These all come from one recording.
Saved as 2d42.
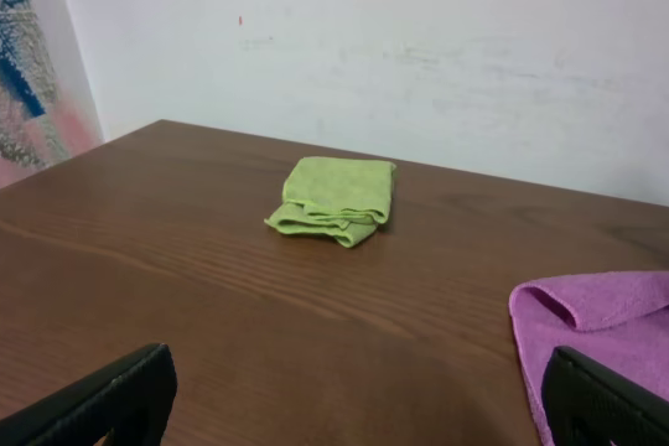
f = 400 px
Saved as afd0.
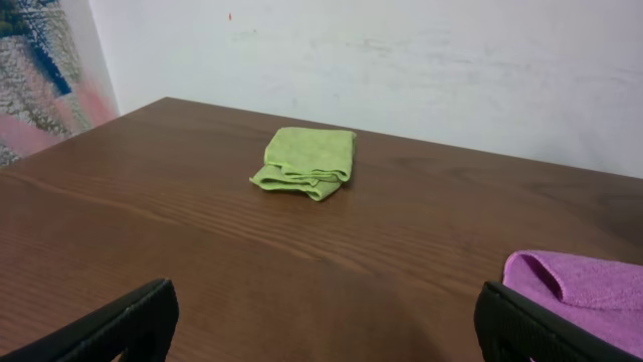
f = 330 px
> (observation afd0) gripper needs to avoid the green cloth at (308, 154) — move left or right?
right
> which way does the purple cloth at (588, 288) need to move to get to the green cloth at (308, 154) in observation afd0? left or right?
left
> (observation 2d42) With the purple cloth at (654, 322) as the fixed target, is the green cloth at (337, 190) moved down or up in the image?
down
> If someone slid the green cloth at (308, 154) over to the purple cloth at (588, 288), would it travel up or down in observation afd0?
down
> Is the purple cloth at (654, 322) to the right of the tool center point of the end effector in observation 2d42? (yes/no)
yes
